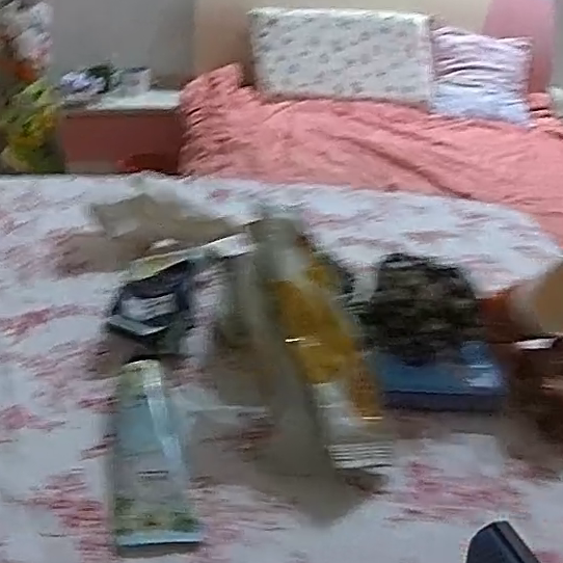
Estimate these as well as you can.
Can you confirm whether the pale blue-green flat tube at (154, 458) is wider than 1.4 cm?

Yes.

Moving the dark blue crumpled wrapper at (154, 302) toward the pale blue-green flat tube at (154, 458): up or down, as seen in the picture?

Down.

